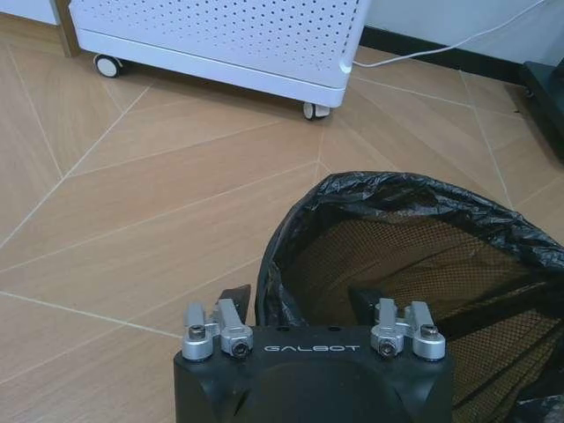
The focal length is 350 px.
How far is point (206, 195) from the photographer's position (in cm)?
58.6

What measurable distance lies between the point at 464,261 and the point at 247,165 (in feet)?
1.446

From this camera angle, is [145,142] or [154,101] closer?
[145,142]

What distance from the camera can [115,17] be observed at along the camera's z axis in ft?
2.181

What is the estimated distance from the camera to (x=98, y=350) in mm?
401

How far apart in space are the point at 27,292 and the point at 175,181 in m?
0.262

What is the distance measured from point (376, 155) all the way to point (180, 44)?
45.7 cm

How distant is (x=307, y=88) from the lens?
703 mm

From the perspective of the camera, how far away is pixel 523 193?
29.04 inches

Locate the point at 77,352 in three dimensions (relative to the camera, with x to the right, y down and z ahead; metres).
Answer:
(-0.235, 0.157, 0.395)

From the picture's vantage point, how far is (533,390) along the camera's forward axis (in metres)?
0.264

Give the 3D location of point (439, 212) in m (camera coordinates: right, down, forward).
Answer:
(0.127, -0.003, 0.281)

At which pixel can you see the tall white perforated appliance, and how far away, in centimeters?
(229,35), 65.2 centimeters

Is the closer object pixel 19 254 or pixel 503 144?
pixel 19 254

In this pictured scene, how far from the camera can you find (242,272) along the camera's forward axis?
0.499 meters

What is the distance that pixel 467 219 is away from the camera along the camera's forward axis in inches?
10.98

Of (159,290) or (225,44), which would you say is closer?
(159,290)

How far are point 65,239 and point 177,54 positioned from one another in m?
0.426
